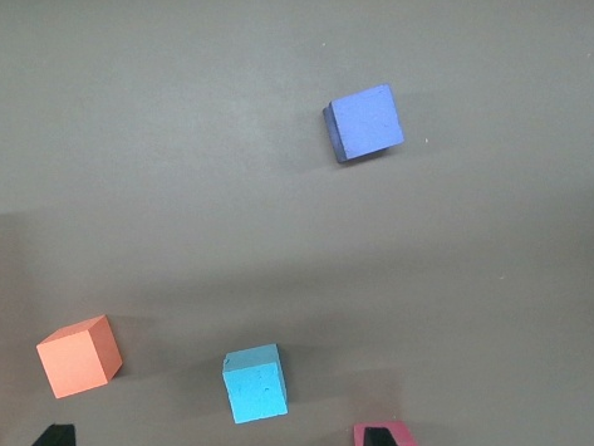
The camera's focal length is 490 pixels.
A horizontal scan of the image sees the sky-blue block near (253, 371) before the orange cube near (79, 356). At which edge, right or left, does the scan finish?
left
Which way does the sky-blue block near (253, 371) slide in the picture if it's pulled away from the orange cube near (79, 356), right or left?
right
